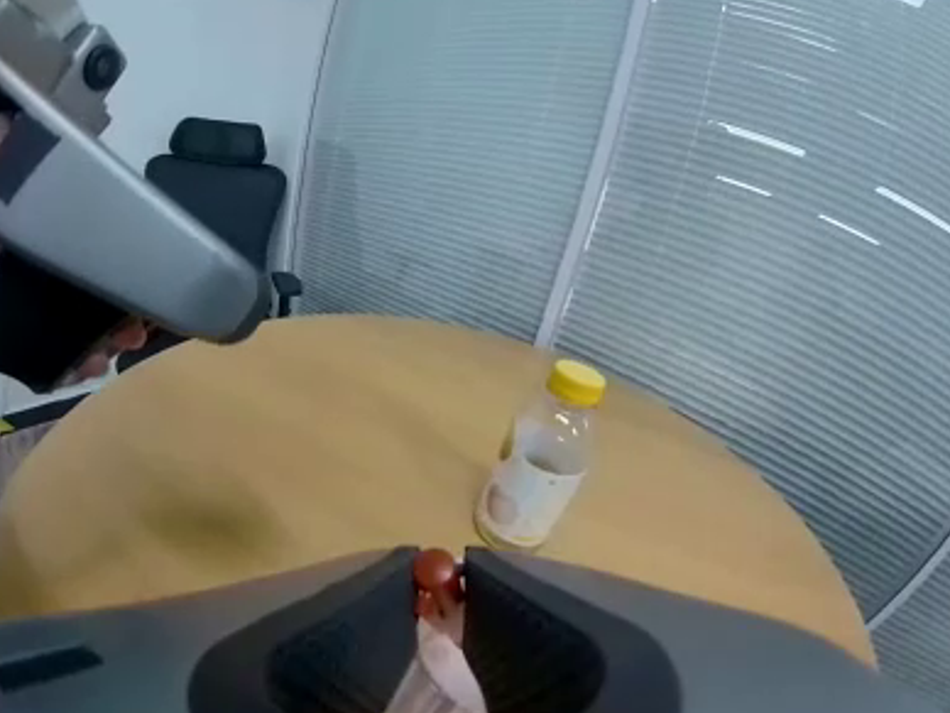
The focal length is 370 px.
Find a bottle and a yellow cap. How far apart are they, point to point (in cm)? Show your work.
Bottle: pixel (544, 456), depth ≈ 26.2 cm
Yellow cap: pixel (576, 383), depth ≈ 25.1 cm
Offset in the image plane ≈ 5.8 cm
Depth offset = 26.2 - 25.1 = 1.1 cm
Distance = sqrt(offset in the image plane^2 + depth offset^2) = sqrt(5.8^2 + 1.1^2) = 5.9 cm
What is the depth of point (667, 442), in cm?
56.7
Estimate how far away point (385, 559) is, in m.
0.098
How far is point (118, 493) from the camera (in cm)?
25.2
